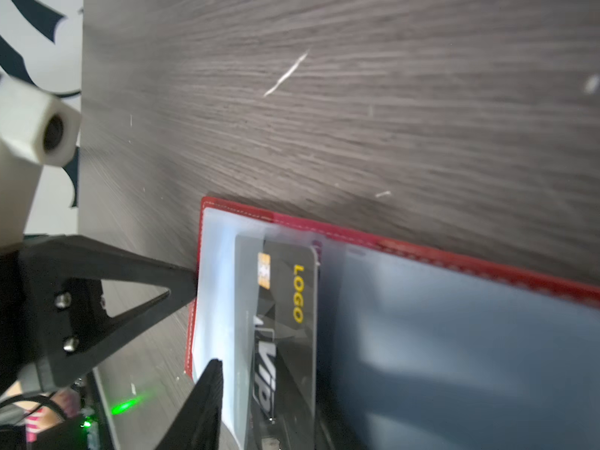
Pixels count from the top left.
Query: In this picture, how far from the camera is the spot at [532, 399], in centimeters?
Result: 6.2
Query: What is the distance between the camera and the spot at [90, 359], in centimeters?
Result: 11.1
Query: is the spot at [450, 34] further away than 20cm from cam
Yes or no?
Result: no
